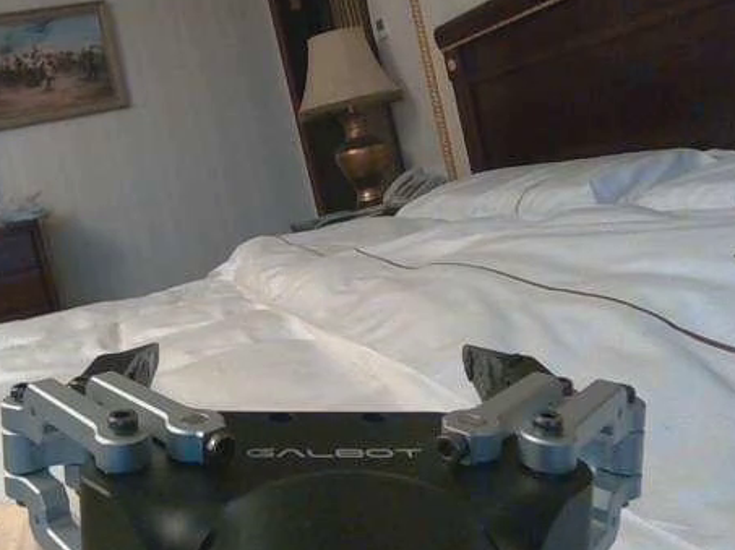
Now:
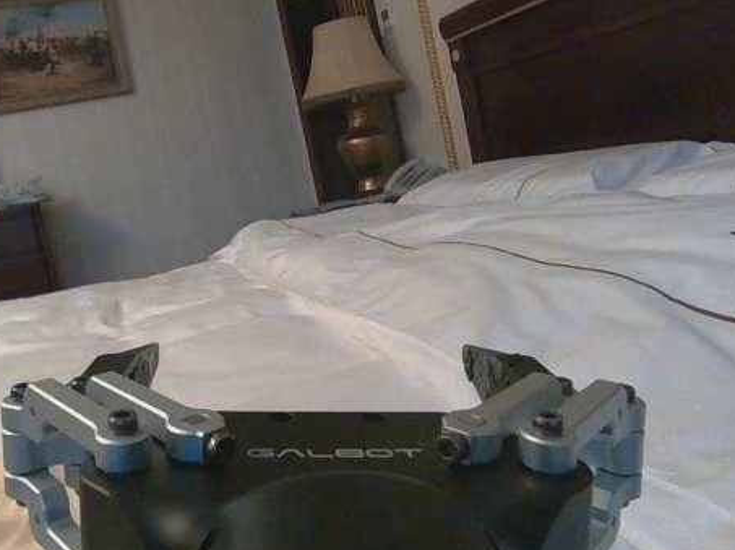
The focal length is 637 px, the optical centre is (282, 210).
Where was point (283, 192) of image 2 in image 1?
[281, 204]
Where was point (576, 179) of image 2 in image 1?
[575, 191]
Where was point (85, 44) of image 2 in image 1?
[80, 59]
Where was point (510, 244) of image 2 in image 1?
[510, 265]
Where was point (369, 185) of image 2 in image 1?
[368, 196]
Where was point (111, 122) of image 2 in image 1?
[108, 137]
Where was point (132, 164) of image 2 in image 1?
[130, 178]
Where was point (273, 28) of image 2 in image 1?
[268, 39]
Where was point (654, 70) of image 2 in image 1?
[651, 78]
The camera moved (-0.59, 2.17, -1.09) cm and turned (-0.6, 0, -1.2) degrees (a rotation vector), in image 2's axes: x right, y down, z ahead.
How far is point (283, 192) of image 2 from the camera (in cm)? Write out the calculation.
In image 1: (281, 204)
Lens distortion: small
Corrected for the turn = (281, 204) rotated by (0.6, 0, 1.2) degrees = (281, 197)
Parallax in y = 197 - 192 = 5 px, too small to triangulate
Estimated depth: about 393.9 cm
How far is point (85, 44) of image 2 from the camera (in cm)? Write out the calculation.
In image 1: (80, 59)
Lens distortion: small
Corrected for the turn = (80, 59) rotated by (0.6, 0, 1.2) degrees = (83, 48)
Parallax in y = 48 - 44 = 4 px, too small to triangulate
Estimated depth: about 355.2 cm
